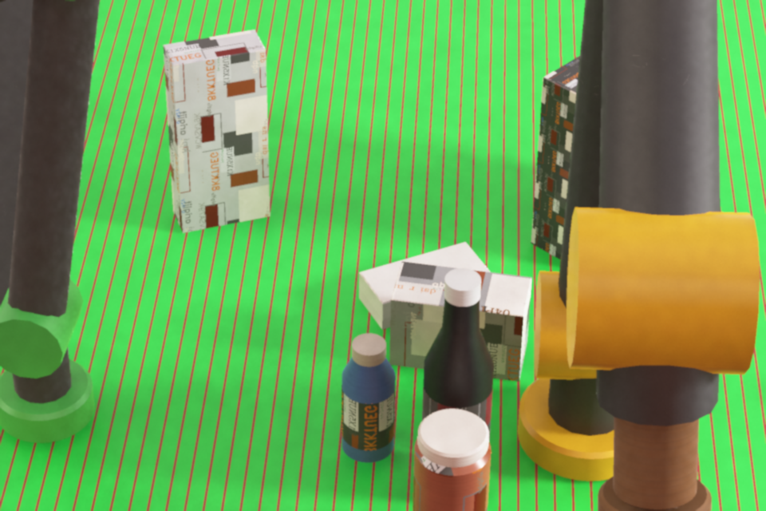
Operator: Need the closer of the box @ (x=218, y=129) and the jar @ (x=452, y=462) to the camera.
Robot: jar
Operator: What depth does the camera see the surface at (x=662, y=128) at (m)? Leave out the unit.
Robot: 1.2
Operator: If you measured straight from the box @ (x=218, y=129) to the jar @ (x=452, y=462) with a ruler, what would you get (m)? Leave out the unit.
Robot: 0.5
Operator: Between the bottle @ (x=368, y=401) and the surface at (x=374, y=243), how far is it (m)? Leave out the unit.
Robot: 0.3
